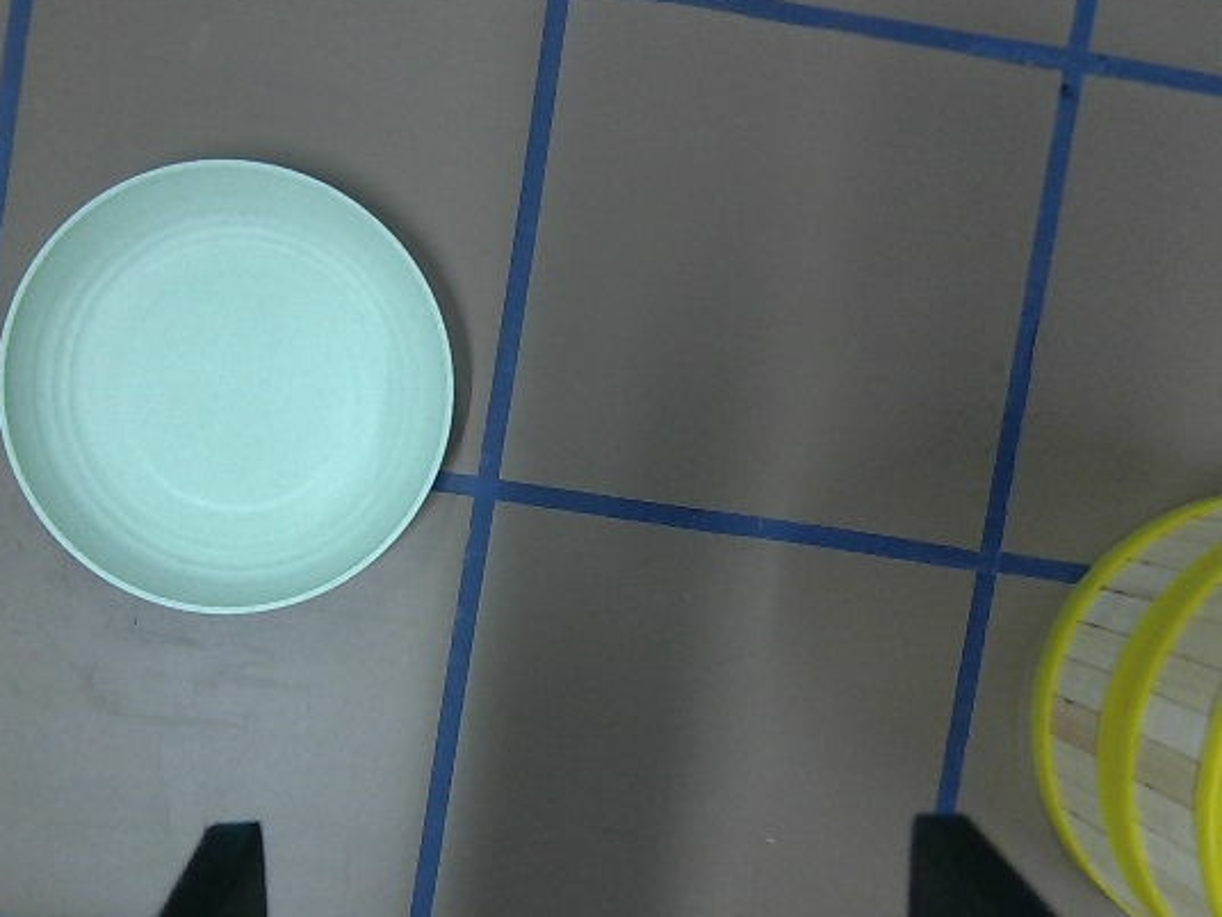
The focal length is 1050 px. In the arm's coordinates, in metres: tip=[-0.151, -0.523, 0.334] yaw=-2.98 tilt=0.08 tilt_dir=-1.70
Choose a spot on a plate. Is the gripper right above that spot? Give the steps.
Plate: at (226, 359)
Where the gripper would land: (509, 563)
Error right in the image ≈ -0.130 m
Error up in the image ≈ 0.096 m
Image right, in the arm's axes = (cos(yaw), sin(yaw)) = (cos(-2.98), sin(-2.98)) = (-0.987, -0.161)
Image up, in the arm's axes = (-sin(yaw), cos(yaw)) = (0.161, -0.987)
Move = error right * image right + error up * image up = -0.130 * (-0.987, -0.161) + 0.096 * (0.161, -0.987) = (0.144, -0.074) m
New position = tip + move = (-0.151, -0.523) + (0.144, -0.074) = (-0.007, -0.597) m
Distance to move = sqrt(0.144^2 + (-0.074)^2) = 0.162 m
Lined up (within 0.02 m)? 0.162 >= 0.02, so no
